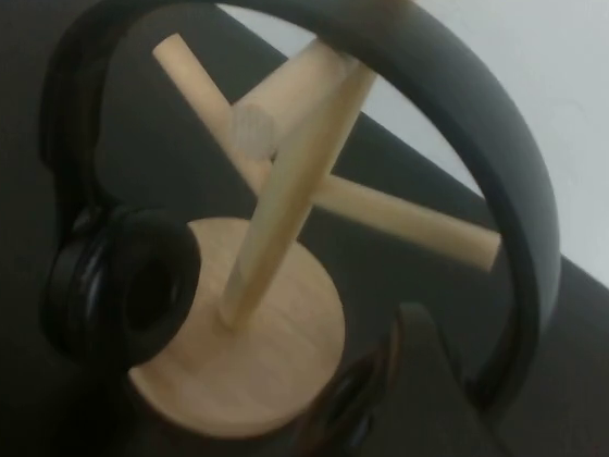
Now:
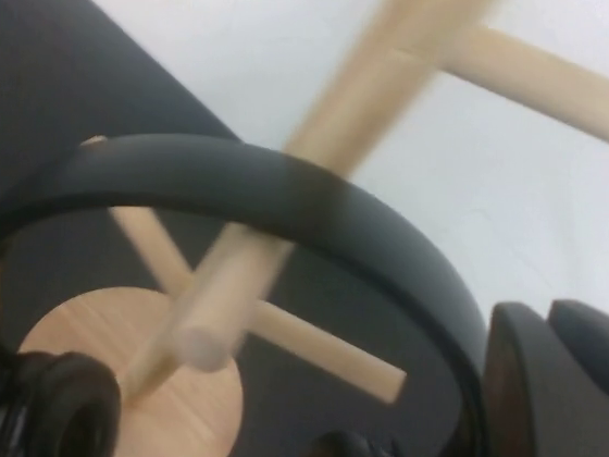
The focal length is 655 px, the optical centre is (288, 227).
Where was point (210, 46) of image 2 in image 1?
out of view
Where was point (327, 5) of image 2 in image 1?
out of view
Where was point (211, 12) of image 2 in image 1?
out of view
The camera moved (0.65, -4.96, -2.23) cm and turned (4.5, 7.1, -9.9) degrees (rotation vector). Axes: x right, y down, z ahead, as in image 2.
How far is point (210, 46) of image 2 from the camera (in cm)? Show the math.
Match in image 1: out of view, so can't triangulate
Depth ≈ 55.1 cm
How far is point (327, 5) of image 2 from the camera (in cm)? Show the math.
Match in image 1: out of view, so can't triangulate
Depth ≈ 47.8 cm
